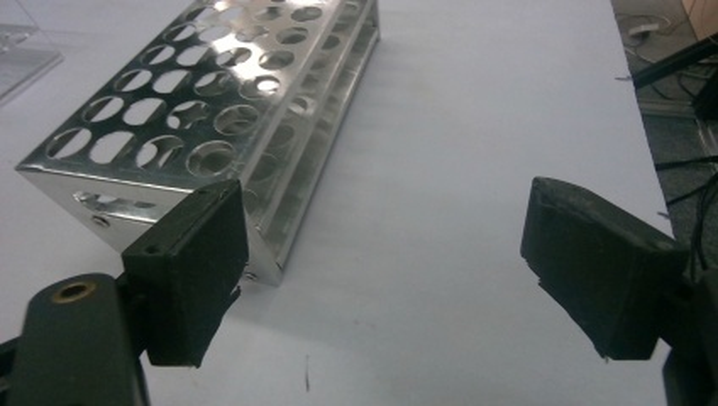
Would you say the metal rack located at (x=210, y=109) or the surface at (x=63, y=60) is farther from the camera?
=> The surface at (x=63, y=60).
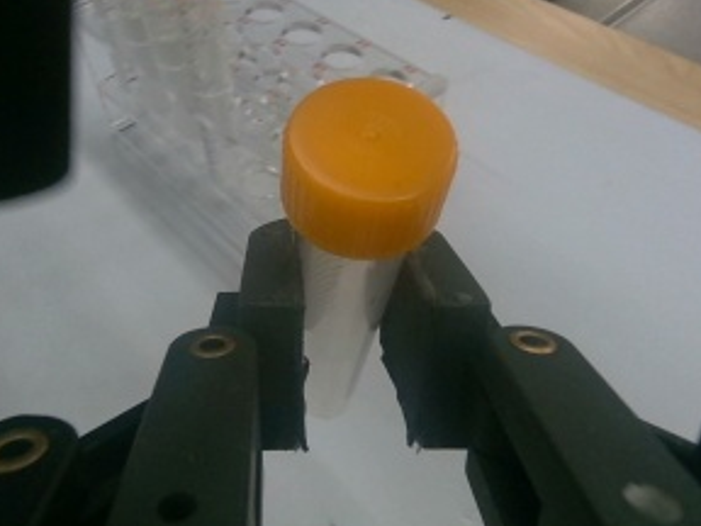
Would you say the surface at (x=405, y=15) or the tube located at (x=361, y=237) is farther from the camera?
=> The surface at (x=405, y=15).
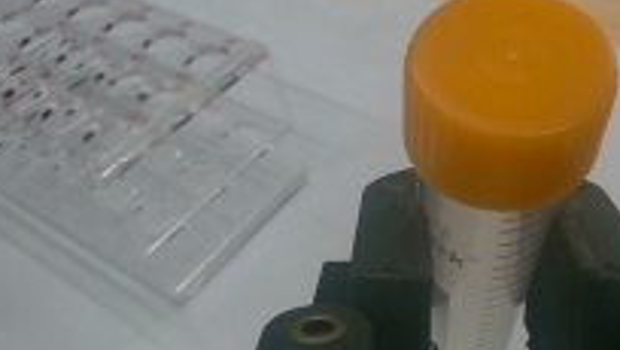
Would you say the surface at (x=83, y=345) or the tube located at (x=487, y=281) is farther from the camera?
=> The surface at (x=83, y=345).
